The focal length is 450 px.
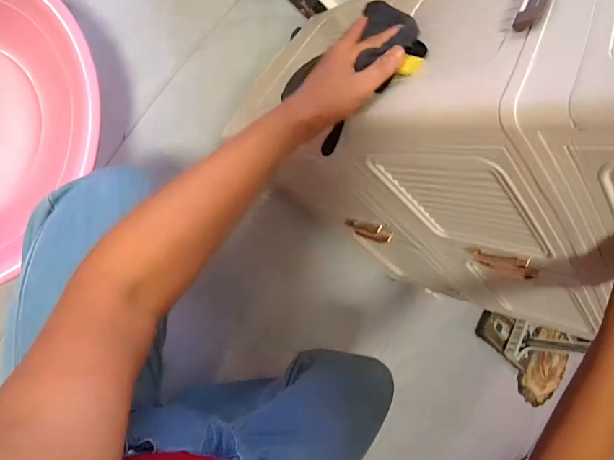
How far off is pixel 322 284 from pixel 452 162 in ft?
1.973

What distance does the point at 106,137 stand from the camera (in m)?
0.691

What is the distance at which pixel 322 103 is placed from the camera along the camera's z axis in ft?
1.297

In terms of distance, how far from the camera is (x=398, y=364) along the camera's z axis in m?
1.219

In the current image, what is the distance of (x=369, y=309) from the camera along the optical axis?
1047 mm

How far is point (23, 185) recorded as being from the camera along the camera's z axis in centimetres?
61.4

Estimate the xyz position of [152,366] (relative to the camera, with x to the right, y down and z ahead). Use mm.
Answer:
(-174, 159, 466)

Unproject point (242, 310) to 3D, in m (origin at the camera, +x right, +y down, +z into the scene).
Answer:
(-0.129, 0.165, 0.888)

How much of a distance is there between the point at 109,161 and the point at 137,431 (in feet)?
1.568

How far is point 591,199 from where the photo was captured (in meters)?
0.305

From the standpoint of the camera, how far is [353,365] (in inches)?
26.35

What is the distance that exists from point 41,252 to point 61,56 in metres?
0.295

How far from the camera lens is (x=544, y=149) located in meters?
0.283

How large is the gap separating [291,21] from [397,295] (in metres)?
0.689

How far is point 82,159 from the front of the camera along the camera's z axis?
0.543 m

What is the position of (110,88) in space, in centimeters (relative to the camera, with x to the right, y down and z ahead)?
(-34.5, -24.0, 69.2)
